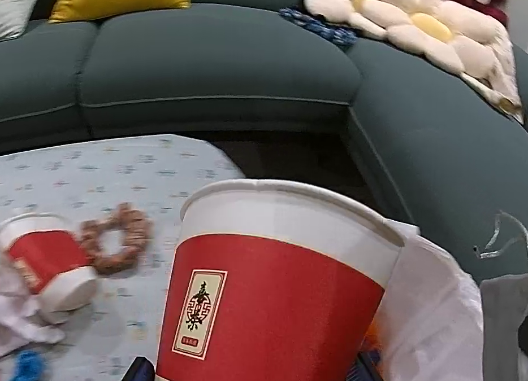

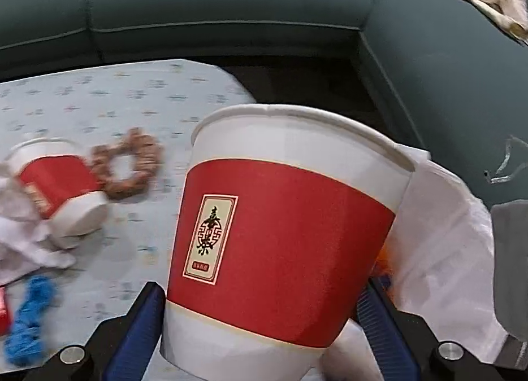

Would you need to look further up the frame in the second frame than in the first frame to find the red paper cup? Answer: yes
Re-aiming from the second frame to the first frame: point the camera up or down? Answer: up
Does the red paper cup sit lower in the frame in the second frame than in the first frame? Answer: no
